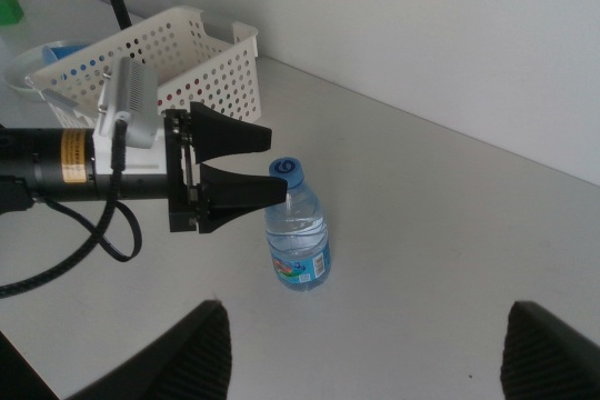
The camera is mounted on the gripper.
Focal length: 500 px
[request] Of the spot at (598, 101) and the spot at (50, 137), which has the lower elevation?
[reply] the spot at (598, 101)
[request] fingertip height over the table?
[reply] about 37.0cm
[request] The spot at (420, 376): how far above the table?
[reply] about 0.0cm
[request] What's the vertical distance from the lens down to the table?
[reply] about 47.6cm
